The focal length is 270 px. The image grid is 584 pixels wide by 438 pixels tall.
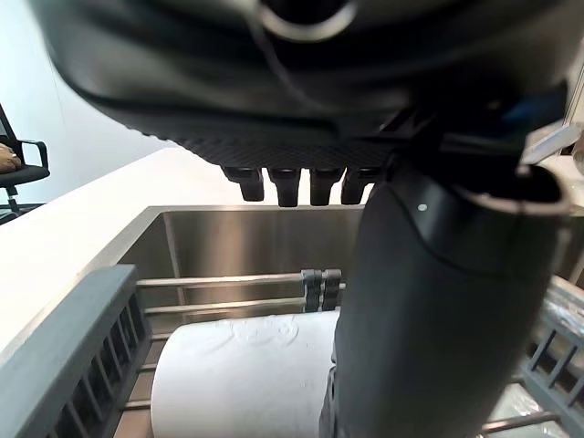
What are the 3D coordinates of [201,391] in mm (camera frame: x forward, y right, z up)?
(142, -54, -83)

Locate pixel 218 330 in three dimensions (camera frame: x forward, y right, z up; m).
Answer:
(0.168, -0.053, -0.061)

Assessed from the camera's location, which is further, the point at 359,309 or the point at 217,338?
the point at 217,338

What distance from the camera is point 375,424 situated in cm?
6.7

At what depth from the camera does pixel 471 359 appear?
4.8 cm

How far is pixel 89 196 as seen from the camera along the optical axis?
0.419 meters

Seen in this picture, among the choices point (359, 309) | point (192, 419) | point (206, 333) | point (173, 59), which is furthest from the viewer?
point (206, 333)

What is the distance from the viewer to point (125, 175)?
0.546m

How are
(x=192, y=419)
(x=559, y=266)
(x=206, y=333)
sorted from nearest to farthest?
1. (x=192, y=419)
2. (x=206, y=333)
3. (x=559, y=266)

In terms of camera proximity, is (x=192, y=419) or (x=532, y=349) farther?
(x=532, y=349)

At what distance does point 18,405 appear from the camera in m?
0.119

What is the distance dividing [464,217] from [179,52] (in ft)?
0.162

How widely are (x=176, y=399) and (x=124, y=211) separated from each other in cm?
31.5

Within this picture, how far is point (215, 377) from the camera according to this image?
146mm

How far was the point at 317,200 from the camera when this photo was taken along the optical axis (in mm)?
144

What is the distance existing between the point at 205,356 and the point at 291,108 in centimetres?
15.0

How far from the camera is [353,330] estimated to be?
0.229 ft

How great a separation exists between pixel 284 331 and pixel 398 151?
135mm

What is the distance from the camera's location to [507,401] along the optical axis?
20.0 centimetres

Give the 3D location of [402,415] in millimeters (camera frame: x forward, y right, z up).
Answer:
(60, 21, -40)

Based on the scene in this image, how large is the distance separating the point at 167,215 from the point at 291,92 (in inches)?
13.60

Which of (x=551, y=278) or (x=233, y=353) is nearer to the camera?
(x=551, y=278)
